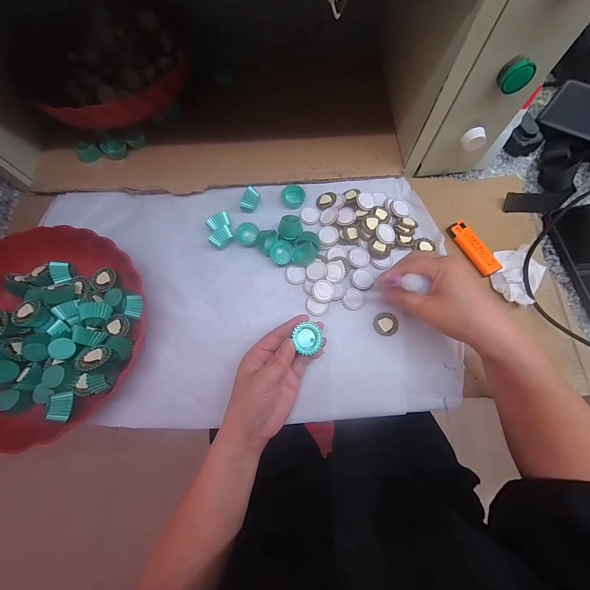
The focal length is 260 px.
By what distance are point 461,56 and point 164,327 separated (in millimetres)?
427

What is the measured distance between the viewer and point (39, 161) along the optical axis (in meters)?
0.400

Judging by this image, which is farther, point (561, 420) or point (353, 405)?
point (353, 405)

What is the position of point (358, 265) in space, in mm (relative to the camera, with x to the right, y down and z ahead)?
(83, -38, 341)

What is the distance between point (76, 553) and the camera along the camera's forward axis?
0.850 meters

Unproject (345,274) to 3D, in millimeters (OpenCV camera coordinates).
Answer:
(64, -26, 336)

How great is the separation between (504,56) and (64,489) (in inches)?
52.10

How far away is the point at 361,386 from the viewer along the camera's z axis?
12.16 inches

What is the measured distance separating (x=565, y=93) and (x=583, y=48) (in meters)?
0.114

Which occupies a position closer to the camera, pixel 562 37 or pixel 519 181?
pixel 562 37

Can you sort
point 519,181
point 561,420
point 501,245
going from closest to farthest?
point 561,420, point 501,245, point 519,181

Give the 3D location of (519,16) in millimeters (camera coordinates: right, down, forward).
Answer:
(194, -240, 227)

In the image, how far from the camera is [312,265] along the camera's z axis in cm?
33.8

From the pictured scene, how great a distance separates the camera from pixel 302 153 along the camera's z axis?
1.349ft

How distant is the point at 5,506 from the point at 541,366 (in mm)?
1172

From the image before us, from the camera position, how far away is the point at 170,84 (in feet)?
1.238

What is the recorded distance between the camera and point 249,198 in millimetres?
360

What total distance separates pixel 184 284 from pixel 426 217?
34.0 centimetres

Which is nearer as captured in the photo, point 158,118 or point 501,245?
point 501,245

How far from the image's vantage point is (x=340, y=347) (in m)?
0.321

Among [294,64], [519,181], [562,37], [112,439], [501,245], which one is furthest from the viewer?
[112,439]

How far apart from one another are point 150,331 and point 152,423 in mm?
106

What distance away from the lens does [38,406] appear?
0.999 ft
